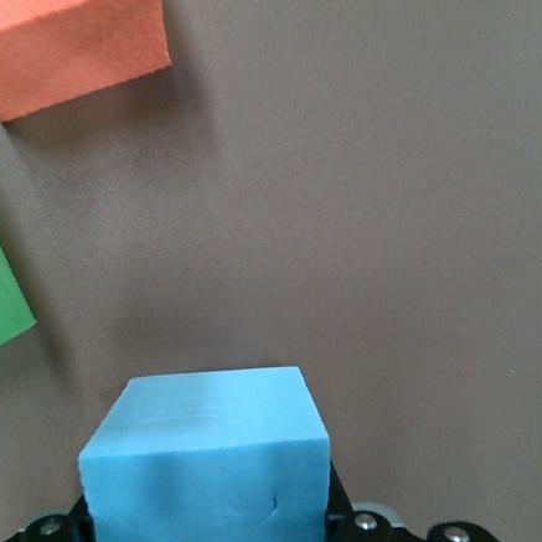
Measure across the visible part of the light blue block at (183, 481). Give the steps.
Actual size ≈ 6.0 cm
Endpoints: (82, 481), (328, 481)
Apparent size = 328 − 82 = 246 px
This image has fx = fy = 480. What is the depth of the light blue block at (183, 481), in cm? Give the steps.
Depth = focal length × actual size / apparent size = 480 × 6.0 / 246 = 11.7 cm
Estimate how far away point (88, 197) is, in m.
0.160
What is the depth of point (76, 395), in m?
0.170
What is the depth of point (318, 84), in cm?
16.2
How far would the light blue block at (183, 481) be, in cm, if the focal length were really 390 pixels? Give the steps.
Depth = focal length × actual size / apparent size = 390 × 6.0 / 246 = 9.5 cm
